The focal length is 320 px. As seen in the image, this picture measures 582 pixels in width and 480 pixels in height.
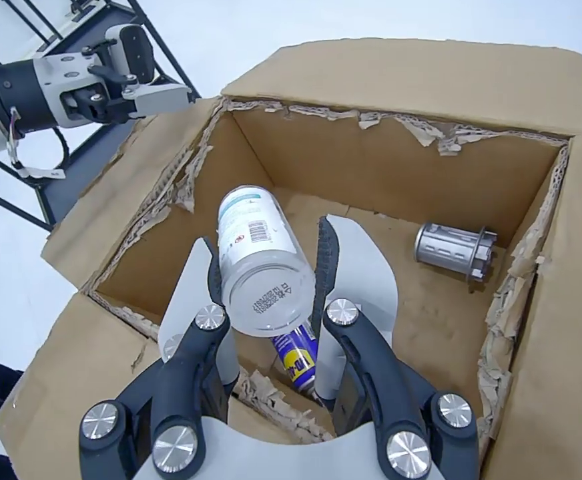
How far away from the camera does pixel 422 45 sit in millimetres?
284

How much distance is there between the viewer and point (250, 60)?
75.25 inches

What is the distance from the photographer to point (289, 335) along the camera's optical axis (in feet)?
1.012

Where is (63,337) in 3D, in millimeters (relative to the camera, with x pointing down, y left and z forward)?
(76, 177, 249)

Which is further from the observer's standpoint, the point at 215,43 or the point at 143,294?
the point at 215,43

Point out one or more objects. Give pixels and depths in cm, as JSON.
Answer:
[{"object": "open brown cardboard box", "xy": [402, 177], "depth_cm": 30.4}]

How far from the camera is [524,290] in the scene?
174 mm

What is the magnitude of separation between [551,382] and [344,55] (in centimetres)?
30.6

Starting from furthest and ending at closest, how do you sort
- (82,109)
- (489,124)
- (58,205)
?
(58,205) > (82,109) > (489,124)

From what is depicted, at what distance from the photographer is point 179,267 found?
0.336 meters

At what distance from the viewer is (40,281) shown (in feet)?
5.247

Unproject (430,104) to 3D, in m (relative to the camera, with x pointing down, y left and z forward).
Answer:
(-0.103, -0.103, 0.239)

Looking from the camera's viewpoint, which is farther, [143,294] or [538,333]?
[143,294]

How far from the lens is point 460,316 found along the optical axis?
30.6 centimetres

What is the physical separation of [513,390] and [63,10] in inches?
175.40

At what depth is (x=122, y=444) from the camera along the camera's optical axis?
2.61 inches

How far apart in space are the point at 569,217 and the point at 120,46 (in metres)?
0.400

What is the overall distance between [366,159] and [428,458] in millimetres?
279
